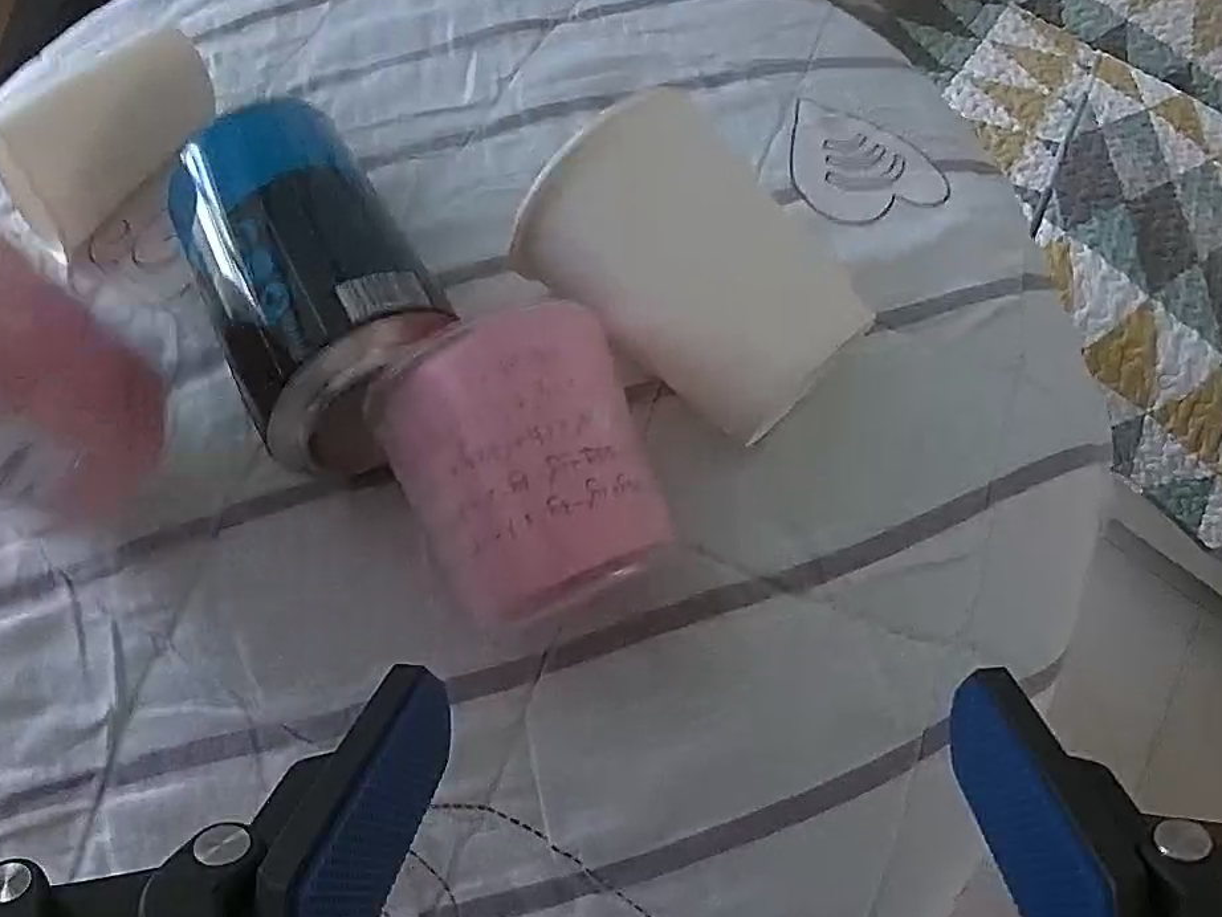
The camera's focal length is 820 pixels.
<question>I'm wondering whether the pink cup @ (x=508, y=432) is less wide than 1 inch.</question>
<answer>Nope.</answer>
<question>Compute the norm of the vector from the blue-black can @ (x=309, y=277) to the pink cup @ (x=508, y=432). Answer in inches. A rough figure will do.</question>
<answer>3 inches.</answer>
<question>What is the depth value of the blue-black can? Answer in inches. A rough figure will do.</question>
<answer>7 inches.</answer>
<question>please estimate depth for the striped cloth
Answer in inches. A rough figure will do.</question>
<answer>8 inches.</answer>
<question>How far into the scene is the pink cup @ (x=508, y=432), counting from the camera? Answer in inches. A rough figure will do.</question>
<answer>7 inches.</answer>
